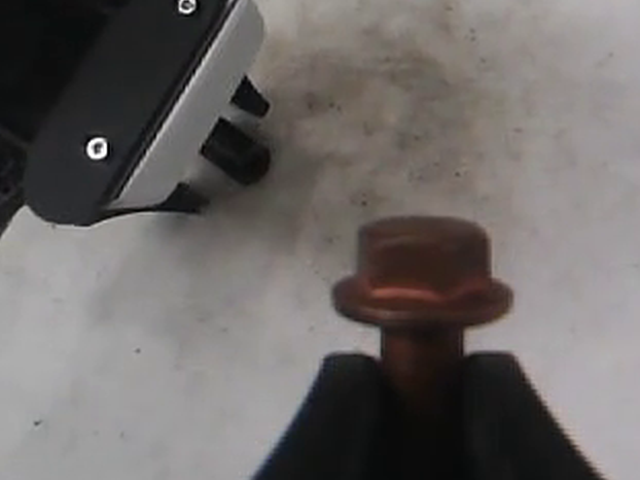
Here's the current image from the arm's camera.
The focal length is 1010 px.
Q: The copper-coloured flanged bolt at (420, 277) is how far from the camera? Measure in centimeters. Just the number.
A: 10.6
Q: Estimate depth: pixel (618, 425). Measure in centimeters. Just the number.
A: 32.7
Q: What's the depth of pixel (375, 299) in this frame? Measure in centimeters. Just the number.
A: 10.7
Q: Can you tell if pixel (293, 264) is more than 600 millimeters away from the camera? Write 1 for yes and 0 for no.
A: 0
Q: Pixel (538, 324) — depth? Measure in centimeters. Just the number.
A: 34.8
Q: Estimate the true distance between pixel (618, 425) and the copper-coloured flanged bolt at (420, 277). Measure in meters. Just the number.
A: 0.244
